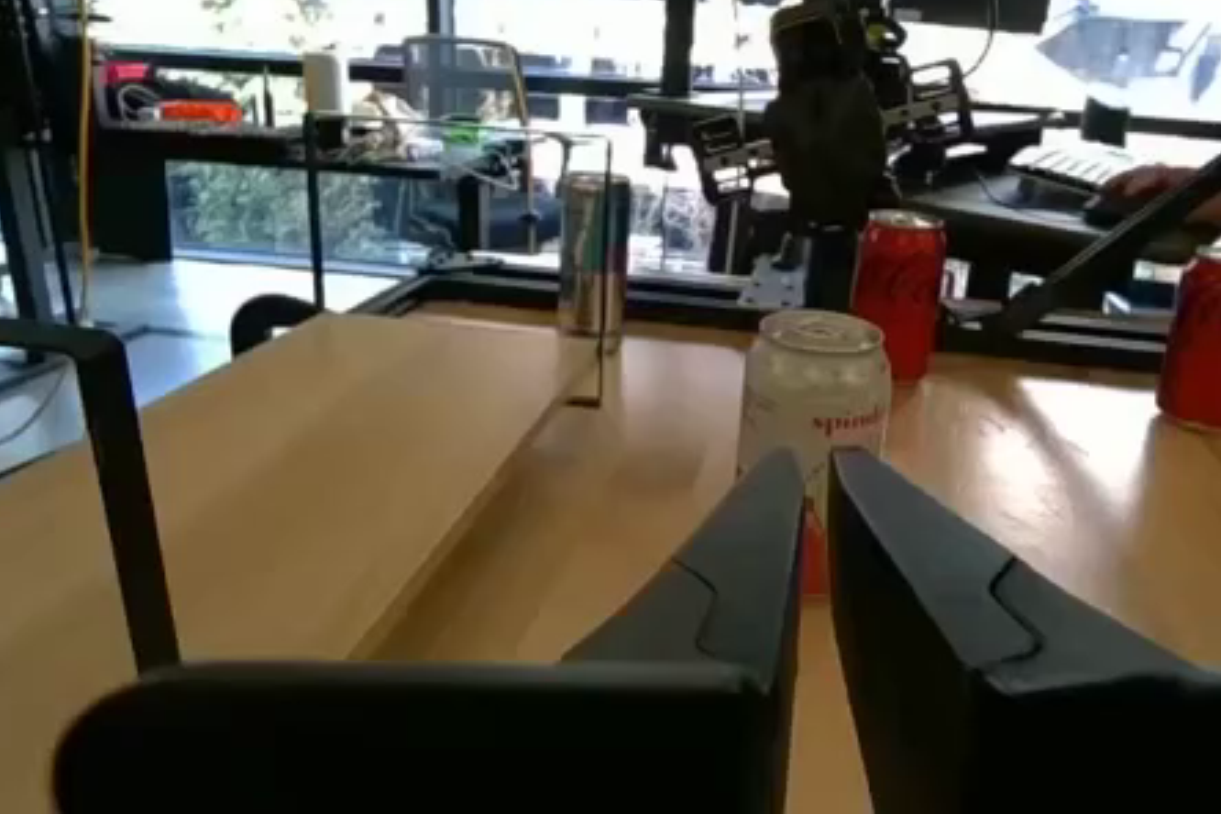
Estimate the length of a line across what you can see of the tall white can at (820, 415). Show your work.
True size ≈ 6.3 cm
Edge pixels: (745, 409), (887, 422)
Size in the image = sqrt((887 - 745)^2 + (422 - 409)^2) = 143 px
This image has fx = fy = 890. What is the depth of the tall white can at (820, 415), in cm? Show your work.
Distance from the camera = focal length * true size / size in the image = 890 * 6.3 / 143 = 39.2 cm
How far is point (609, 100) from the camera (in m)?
3.43
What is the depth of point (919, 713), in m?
0.07
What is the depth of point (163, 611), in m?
0.20
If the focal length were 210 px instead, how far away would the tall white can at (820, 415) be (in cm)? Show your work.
Distance from the camera = focal length * true size / size in the image = 210 * 6.3 / 143 = 9.3 cm
